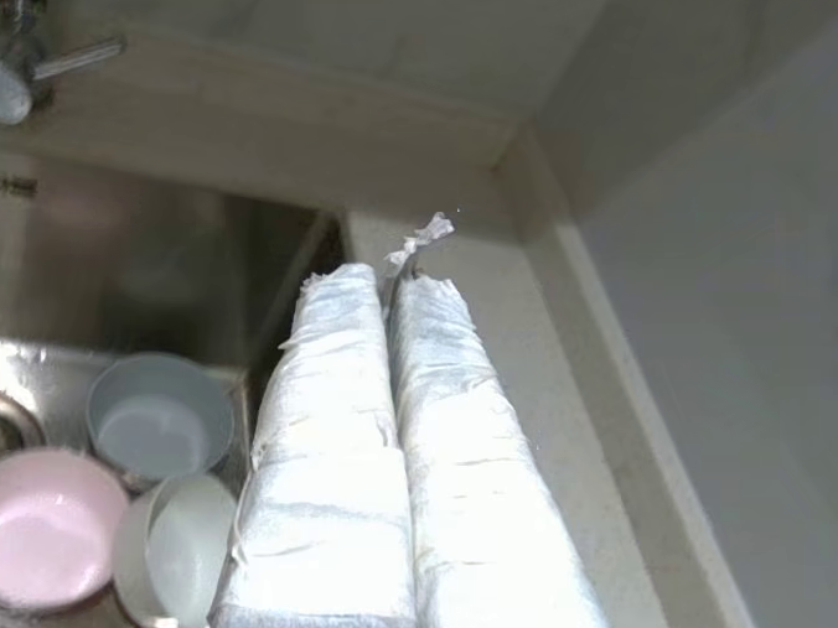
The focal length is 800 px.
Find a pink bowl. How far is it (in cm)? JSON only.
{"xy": [42, 509], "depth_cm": 62.5}
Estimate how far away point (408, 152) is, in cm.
69.9
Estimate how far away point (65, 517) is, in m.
0.626
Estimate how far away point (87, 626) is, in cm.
57.7
